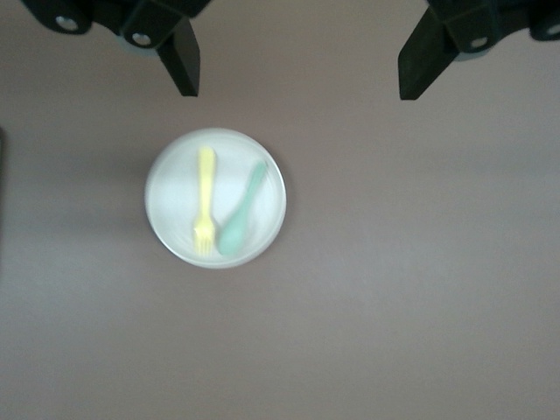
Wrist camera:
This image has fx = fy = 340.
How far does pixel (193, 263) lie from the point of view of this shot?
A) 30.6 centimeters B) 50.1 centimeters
B)
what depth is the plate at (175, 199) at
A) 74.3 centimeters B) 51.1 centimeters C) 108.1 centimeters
B)
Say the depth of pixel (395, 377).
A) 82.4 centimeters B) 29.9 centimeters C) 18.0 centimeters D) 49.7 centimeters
D)
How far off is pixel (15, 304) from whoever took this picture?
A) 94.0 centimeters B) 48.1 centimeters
B)
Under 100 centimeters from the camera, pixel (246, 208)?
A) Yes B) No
A)
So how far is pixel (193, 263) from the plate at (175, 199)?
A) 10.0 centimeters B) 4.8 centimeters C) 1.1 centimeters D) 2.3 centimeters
A)
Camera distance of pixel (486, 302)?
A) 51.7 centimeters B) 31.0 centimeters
A)
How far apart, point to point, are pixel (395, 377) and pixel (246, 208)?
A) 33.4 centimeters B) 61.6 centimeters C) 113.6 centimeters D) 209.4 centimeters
A)
